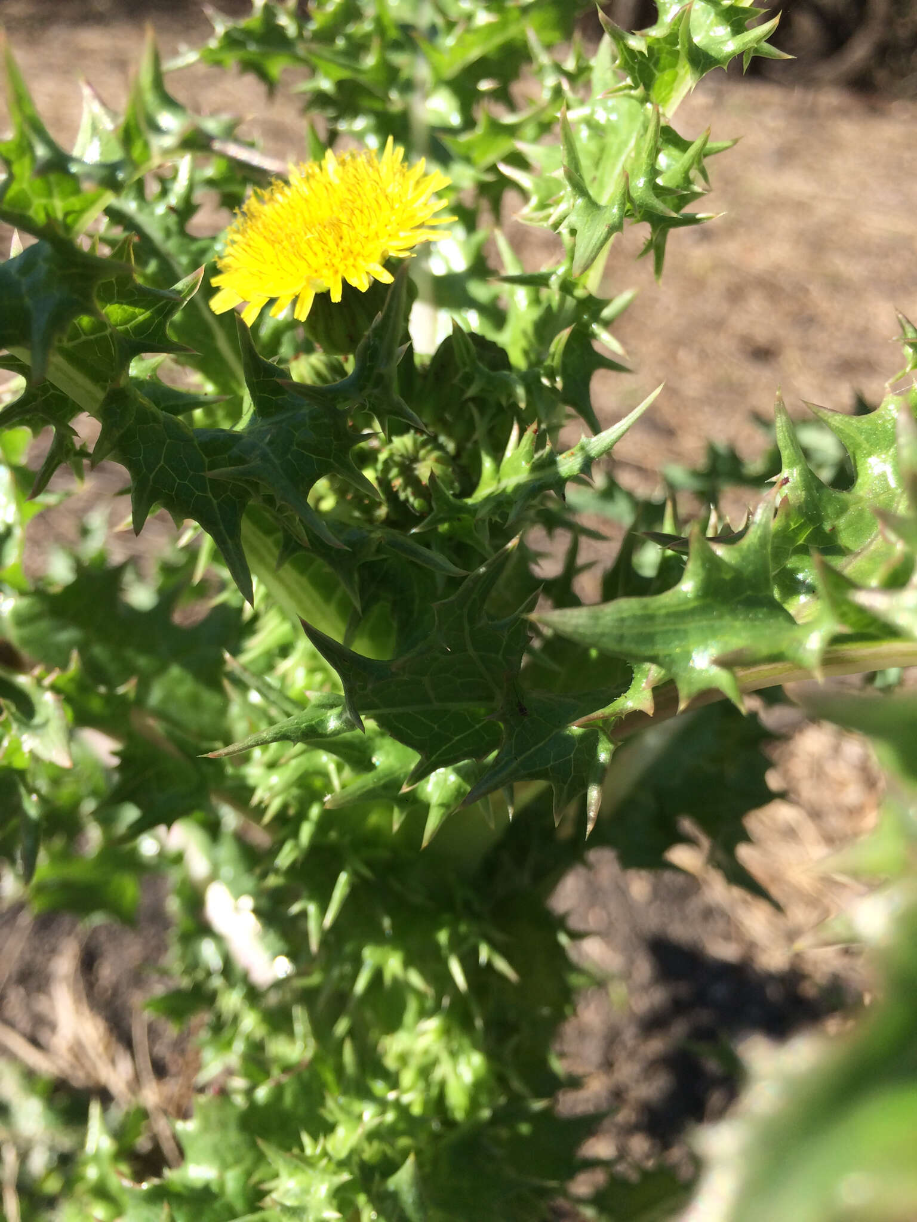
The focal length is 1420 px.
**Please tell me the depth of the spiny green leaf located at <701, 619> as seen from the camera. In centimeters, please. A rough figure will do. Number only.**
13

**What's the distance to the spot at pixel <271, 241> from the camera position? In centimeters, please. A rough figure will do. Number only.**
17

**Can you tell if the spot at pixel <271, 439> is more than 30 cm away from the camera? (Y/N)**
N

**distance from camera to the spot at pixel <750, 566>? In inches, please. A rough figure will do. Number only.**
5

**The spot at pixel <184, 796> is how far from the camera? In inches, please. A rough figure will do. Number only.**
8

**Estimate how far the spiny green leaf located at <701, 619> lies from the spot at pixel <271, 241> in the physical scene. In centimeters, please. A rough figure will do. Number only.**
7

